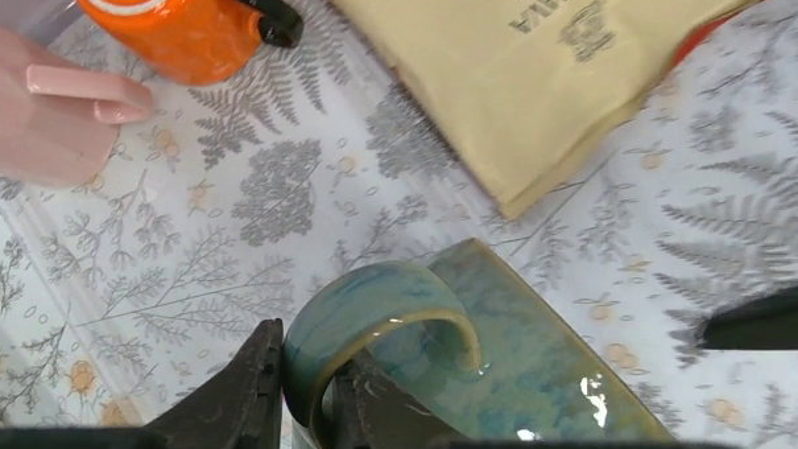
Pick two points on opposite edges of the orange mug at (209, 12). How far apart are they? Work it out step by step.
Actual size ≈ 11.1 cm
Edges: (85, 12), (297, 12)
Size in pixels = 297 - 85 = 212 px
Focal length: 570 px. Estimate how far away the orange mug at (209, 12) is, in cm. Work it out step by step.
Distance = focal length · actual size / size in pixels = 570 · 11.1 / 212 = 29.8 cm
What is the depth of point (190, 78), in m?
0.354
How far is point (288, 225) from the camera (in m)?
0.353
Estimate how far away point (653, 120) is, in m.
0.314
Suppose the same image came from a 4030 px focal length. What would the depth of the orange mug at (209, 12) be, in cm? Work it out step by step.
Distance = focal length · actual size / size in pixels = 4030 · 11.1 / 212 = 211.0 cm
